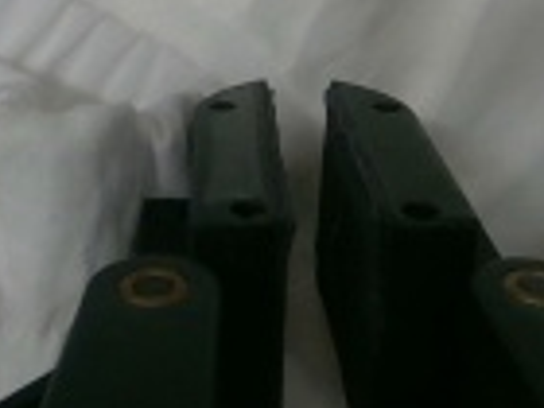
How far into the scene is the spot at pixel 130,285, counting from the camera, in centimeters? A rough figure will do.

8 centimeters

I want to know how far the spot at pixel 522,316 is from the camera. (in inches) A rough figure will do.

3 inches

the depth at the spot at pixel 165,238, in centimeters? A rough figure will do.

9 centimeters

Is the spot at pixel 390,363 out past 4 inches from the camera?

no

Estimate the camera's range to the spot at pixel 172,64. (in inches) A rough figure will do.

7 inches

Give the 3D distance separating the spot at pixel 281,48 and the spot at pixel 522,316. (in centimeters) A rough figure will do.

10 centimeters

